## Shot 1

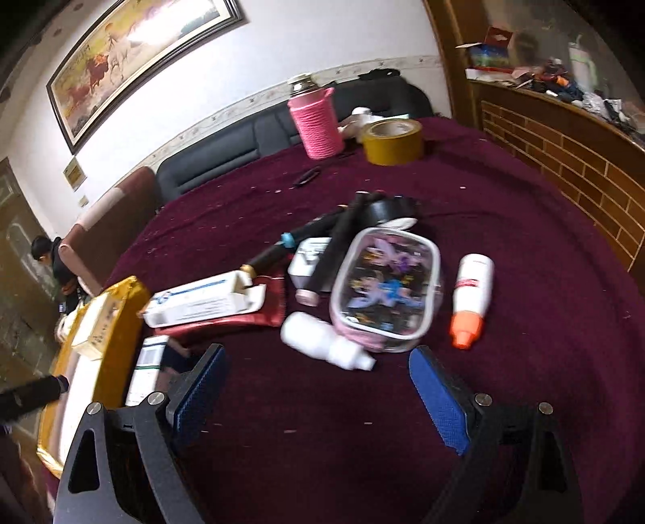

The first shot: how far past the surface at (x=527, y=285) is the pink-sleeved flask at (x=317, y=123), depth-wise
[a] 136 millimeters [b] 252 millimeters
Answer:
b
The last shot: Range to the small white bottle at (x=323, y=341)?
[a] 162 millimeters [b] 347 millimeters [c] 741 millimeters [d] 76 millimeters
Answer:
a
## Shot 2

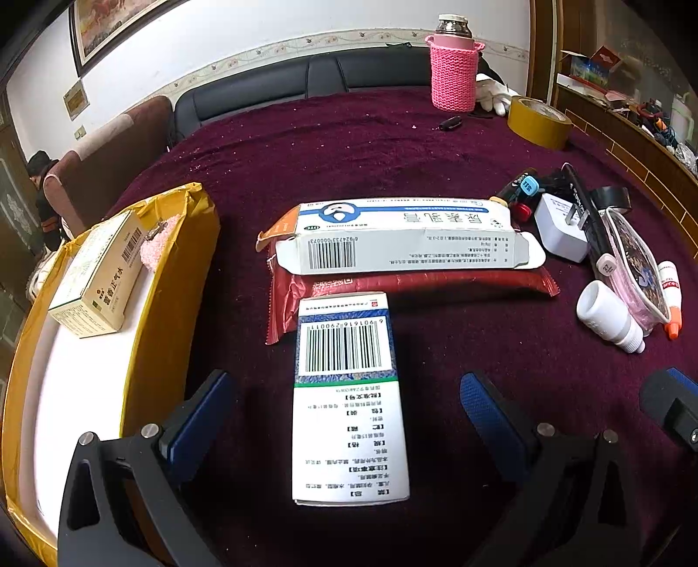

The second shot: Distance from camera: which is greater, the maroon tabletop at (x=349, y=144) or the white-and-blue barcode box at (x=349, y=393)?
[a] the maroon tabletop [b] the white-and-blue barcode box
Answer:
a
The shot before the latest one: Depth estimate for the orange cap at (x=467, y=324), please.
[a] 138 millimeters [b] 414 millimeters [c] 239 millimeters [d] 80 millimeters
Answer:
a
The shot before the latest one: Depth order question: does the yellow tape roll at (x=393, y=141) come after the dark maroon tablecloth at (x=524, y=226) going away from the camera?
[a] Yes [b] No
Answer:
a
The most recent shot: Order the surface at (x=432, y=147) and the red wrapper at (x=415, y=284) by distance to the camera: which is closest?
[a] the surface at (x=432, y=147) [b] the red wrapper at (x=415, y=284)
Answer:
b
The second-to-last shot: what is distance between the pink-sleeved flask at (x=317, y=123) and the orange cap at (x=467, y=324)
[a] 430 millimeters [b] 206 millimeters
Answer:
a
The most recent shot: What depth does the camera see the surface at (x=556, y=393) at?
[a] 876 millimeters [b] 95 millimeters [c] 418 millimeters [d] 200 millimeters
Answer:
b
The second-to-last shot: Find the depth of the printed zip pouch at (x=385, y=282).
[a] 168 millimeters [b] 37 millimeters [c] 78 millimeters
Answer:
a
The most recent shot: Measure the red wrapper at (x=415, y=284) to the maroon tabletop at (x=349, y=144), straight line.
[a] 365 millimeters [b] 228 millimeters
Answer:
b
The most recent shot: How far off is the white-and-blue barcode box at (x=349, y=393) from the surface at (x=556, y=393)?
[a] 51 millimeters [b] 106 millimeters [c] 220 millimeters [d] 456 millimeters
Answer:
b
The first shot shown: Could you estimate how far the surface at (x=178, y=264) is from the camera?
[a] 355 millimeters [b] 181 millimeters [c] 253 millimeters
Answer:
a
